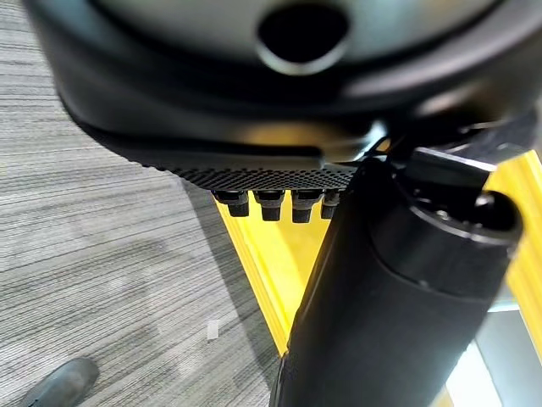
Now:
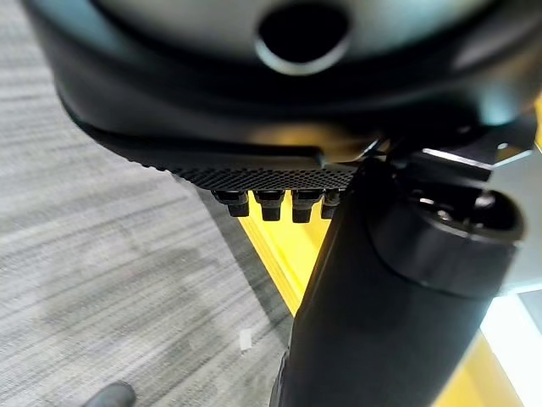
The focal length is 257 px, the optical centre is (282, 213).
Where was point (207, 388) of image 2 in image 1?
[171, 372]
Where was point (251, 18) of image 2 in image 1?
on the gripper
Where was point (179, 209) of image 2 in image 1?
[163, 198]
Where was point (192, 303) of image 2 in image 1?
[164, 289]
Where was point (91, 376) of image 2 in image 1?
[57, 348]
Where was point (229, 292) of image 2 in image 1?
[202, 283]
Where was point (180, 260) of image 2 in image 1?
[158, 247]
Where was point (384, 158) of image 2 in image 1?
on the gripper
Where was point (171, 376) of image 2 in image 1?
[136, 357]
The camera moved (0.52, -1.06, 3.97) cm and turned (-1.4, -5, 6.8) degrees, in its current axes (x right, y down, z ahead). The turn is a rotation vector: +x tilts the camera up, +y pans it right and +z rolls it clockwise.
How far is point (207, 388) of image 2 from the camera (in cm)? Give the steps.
In image 1: (171, 372)
Lens distortion: small
Without the rotation = (171, 372) rotated by (1.4, 5, -6.8) degrees = (216, 369)
Disparity in y = 369 - 388 = -19 px
Pixels from centre = 369 - 213 = 156 px
Depth = (focal length * move down - pixels from centre * move ahead) / disparity = (257 * (-1.06) - 156 * 3.97) / (-19) = (-272.42 - 619.32) / (-19) = -891.74 / (-19) = 46.9 cm
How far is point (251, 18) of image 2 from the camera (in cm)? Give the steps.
In image 1: it moves with the camera, so can't triangulate
Depth by eye ≈ 4.3 cm
